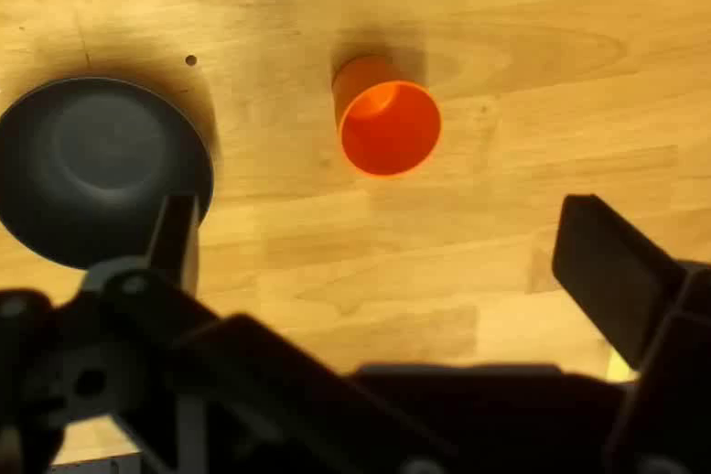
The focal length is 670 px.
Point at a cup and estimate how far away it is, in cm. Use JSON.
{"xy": [385, 106], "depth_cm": 56.4}
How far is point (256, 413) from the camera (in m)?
0.081
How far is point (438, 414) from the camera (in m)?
0.087
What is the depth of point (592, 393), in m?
0.092
